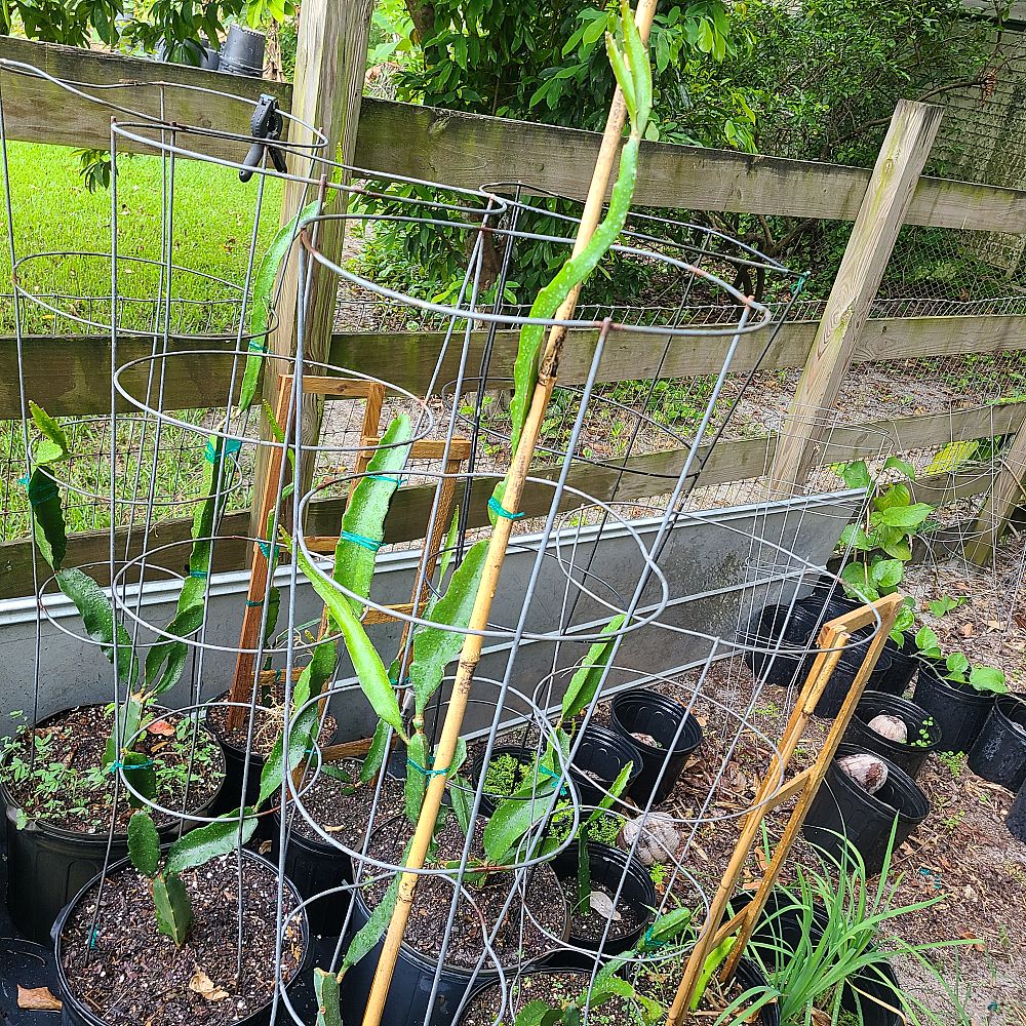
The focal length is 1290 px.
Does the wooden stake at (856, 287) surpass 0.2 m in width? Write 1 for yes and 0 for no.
0

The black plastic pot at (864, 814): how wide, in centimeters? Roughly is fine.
From the image, the width of the black plastic pot at (864, 814) is estimated at 27 cm.

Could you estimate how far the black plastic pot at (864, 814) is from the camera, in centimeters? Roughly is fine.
Seen from the camera, the black plastic pot at (864, 814) lies at a depth of 274 cm.

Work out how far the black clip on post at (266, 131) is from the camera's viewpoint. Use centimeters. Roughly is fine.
Relative to the camera, the black clip on post at (266, 131) sits at a depth of 175 cm.

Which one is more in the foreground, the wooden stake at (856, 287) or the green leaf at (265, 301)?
In this photo, of the wooden stake at (856, 287) and the green leaf at (265, 301), the one closer to the camera is the green leaf.

